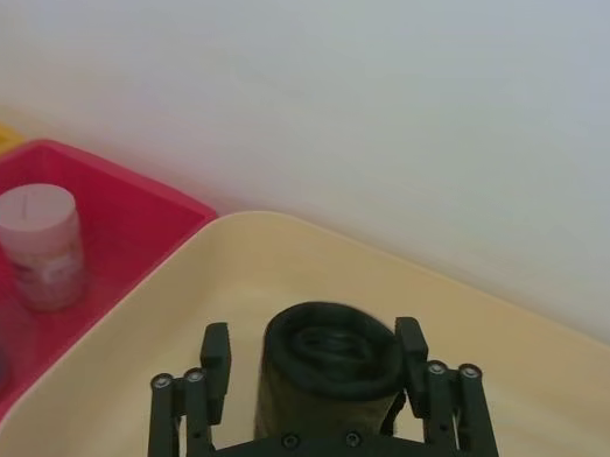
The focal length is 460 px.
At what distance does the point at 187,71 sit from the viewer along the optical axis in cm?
31.0

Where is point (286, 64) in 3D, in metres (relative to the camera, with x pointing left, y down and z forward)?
(0.012, -0.101, 0.284)

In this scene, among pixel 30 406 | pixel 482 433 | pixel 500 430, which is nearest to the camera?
pixel 482 433

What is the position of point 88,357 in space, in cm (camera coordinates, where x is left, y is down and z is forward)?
(10.5, 6.3, 21.7)

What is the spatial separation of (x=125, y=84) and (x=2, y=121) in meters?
0.181

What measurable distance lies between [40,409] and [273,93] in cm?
21.8

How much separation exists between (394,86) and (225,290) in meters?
0.182

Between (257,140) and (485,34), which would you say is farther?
(257,140)

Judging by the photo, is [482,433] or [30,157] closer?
[482,433]

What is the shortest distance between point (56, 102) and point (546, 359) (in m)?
0.419

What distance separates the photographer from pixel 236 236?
319 millimetres

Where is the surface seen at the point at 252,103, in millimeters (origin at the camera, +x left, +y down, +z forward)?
(35, -84, 306)

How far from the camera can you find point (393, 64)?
0.854 ft

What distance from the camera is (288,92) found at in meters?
0.294

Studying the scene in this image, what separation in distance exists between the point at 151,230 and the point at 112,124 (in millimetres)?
99

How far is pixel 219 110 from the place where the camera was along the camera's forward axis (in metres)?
0.318

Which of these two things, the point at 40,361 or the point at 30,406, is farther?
the point at 40,361

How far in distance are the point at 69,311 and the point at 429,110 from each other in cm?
27.1

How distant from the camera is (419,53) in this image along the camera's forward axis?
0.252 metres

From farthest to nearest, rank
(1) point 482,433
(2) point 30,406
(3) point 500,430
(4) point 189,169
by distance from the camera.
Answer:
(4) point 189,169, (3) point 500,430, (2) point 30,406, (1) point 482,433

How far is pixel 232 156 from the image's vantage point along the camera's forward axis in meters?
0.337

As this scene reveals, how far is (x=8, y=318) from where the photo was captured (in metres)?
0.301

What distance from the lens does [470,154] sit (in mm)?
273
